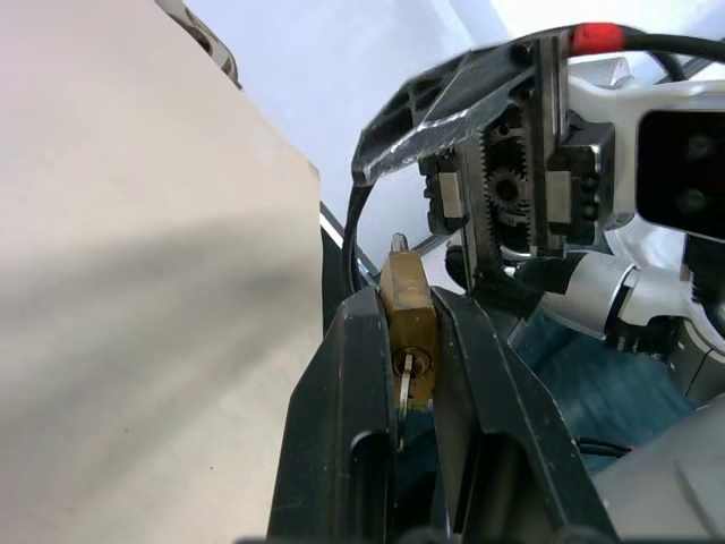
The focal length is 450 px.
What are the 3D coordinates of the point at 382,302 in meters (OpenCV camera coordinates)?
(0.004, 0.006, 0.094)

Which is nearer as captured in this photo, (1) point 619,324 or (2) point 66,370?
(2) point 66,370

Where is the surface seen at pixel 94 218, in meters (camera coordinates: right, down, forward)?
(-0.154, -0.032, 0.253)

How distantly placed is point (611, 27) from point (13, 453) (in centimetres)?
25.4

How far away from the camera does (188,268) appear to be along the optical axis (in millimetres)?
289

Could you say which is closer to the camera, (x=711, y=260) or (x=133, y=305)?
(x=711, y=260)

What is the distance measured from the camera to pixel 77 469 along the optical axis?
170mm

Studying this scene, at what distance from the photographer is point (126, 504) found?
0.18 metres

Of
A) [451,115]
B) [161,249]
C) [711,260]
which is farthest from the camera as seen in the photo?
[161,249]

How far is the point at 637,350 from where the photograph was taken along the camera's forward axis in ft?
1.04

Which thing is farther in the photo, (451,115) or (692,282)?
(692,282)

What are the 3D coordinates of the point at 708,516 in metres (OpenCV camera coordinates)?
(0.187, 0.131, 0.236)

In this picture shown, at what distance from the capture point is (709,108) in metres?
0.13

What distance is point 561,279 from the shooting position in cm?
32.9

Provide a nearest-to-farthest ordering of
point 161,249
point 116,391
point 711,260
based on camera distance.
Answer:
point 711,260 < point 116,391 < point 161,249

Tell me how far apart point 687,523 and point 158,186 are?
15.36 inches

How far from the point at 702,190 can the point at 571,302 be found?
20.5 centimetres

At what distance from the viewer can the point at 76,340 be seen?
0.20m

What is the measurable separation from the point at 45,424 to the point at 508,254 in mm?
192

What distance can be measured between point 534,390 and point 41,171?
278mm

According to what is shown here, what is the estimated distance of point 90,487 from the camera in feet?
0.56

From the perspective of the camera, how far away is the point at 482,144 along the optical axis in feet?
0.51

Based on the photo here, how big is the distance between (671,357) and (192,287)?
326 mm
